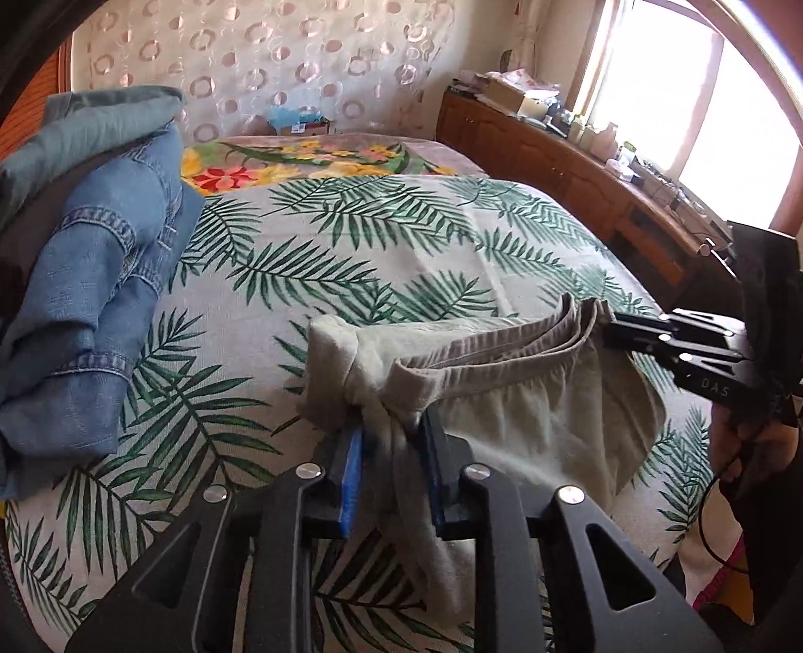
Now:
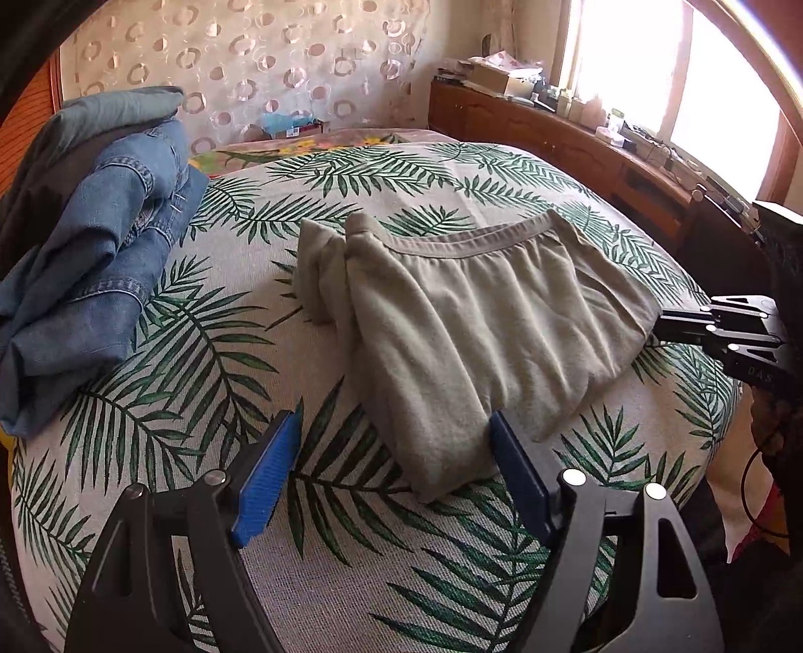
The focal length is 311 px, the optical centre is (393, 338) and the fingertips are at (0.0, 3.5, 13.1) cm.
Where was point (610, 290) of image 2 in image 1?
[627, 405]
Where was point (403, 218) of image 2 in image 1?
[421, 289]
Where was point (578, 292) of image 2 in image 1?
[600, 415]
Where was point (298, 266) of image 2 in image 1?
[307, 368]
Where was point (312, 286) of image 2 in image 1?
[325, 400]
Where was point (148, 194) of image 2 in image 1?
[129, 251]
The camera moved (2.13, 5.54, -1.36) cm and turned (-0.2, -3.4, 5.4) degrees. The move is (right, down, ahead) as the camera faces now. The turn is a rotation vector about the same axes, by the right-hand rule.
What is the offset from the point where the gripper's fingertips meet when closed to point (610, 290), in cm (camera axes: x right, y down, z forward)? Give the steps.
Same point in image 1: (627, 405)
Lens distortion: too large to triangulate
Depth by eye ≈ 16.6 cm
Right of the camera ≈ 14.2 cm
Down from the camera ≈ -3.2 cm
Offset = (right, down, depth) - fingertips = (14.2, -3.2, 16.6) - (0.0, 3.5, 13.1) = (14.2, -6.7, 3.5) cm
If I closed now, would that point be between the fingertips? no
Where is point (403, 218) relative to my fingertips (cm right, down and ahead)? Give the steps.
Same point in image 1: (421, 289)
Lens distortion: too large to triangulate
Depth by eye ≈ 22.9 cm
Right of the camera ≈ 0.7 cm
Down from the camera ≈ -9.3 cm
Offset = (right, down, depth) - fingertips = (0.7, -9.3, 22.9) - (0.0, 3.5, 13.1) = (0.7, -12.8, 9.8) cm
If I closed now, would that point be between the fingertips? no
